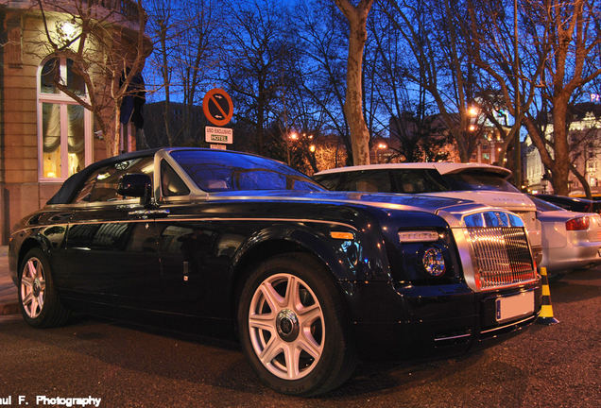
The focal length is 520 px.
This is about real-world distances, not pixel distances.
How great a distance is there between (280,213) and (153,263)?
1189mm

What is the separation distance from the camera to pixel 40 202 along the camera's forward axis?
1427 cm

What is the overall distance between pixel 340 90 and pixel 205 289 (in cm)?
2862

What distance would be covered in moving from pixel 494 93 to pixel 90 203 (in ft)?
73.3

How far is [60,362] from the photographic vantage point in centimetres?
384

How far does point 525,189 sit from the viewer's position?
51406 millimetres

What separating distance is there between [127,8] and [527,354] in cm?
1478

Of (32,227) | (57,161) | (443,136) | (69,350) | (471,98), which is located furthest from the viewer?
(443,136)

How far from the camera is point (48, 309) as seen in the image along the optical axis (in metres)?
4.88

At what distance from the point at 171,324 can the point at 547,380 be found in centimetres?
255

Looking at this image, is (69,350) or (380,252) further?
(69,350)

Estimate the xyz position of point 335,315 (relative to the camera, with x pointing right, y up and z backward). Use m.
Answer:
(0.19, -0.61, -2.82)

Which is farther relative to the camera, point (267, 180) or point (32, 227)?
point (32, 227)

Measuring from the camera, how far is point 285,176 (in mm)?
4590

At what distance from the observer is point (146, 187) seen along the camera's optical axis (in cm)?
400

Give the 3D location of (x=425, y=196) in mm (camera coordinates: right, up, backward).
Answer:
(860, 49, -3557)

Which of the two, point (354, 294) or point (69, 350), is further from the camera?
point (69, 350)

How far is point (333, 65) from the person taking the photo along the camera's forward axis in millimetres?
30219

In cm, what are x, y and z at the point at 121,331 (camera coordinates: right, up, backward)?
(-168, -120, -486)

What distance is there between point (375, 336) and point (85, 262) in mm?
2789

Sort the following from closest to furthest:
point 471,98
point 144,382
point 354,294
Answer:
point 354,294 < point 144,382 < point 471,98

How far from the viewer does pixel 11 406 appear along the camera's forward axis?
9.78ft

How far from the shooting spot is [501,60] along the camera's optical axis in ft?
65.5
